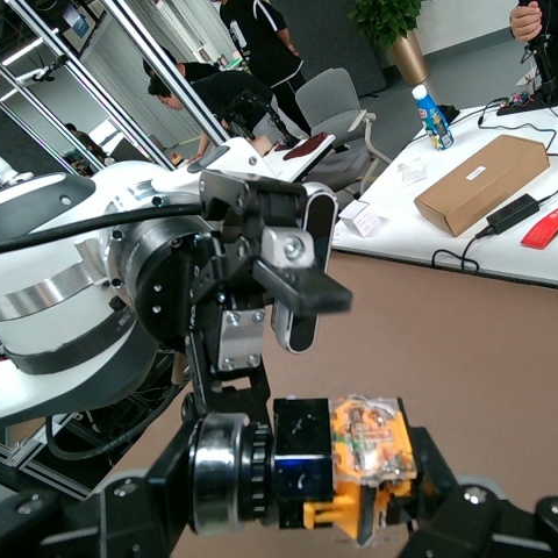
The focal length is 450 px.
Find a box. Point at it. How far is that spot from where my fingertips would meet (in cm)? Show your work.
Where the fingertips would meet: pixel (310, 444), depth ≈ 16.4 cm
Box: pixel (508, 162), depth ≈ 107.0 cm
Forward = object depth − fingertip depth = 107.0 − 16.4 = 90.6 cm
Right of the fingertips ≈ 41.4 cm
Down from the fingertips ≈ -34.3 cm
Total distance = √(forward² + right² + down²) = √(90.6² + 41.4² + (-34.3)²) = 105.4 cm
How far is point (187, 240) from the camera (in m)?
0.241
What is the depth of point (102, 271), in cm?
27.4
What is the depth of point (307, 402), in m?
0.149
